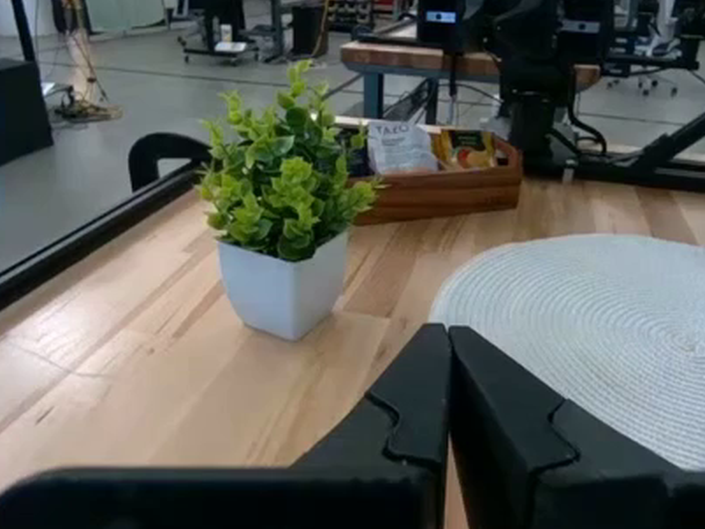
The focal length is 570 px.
(1) Given the spot at pixel (403,264) and the spot at pixel (633,181), return the one farther from the camera.
A: the spot at pixel (633,181)
B: the spot at pixel (403,264)
Solution: A
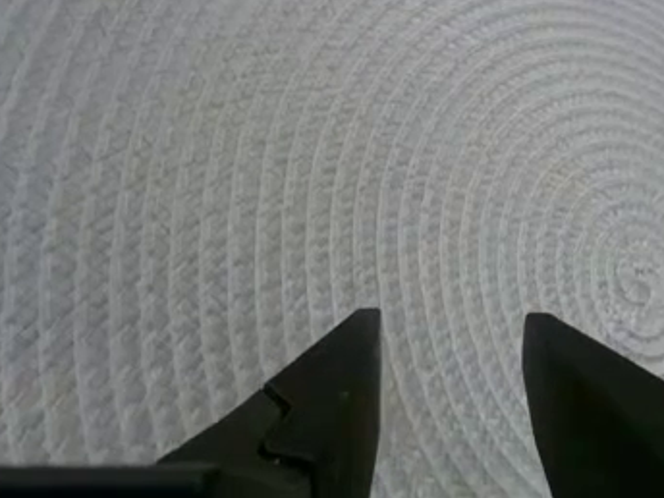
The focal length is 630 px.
(2) Given the spot at pixel (471,83) and the spot at pixel (85,329), return the one farther from the camera.
A: the spot at pixel (85,329)
B: the spot at pixel (471,83)
Solution: B
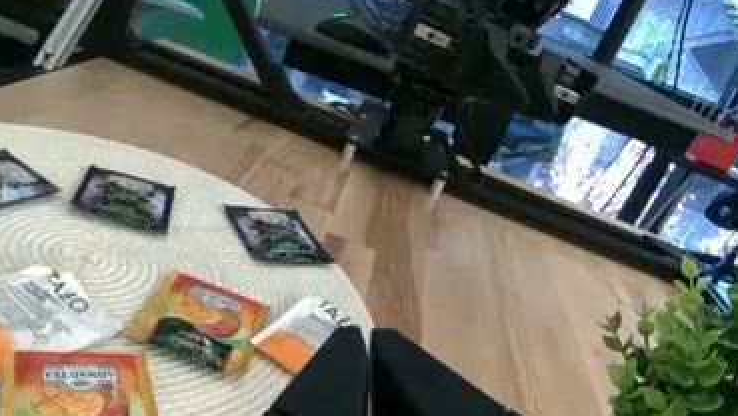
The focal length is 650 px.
(3) Given the spot at pixel (519,349) and the spot at pixel (491,13), return the one farther from the camera.
A: the spot at pixel (519,349)
B: the spot at pixel (491,13)
Solution: B
